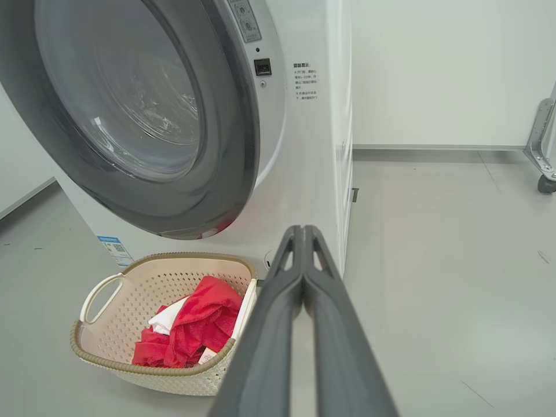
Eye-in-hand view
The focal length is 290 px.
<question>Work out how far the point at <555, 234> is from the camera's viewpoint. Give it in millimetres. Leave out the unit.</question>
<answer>656</answer>
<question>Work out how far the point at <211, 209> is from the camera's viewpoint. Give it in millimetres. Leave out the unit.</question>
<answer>459</answer>
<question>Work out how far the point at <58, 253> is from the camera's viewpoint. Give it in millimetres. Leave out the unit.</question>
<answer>904</answer>
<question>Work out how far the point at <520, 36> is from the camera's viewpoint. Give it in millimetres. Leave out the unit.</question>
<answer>710</answer>
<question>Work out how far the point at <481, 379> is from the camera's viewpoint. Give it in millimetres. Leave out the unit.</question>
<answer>431</answer>
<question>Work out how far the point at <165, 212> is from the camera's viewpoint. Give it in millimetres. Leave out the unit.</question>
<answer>498</answer>
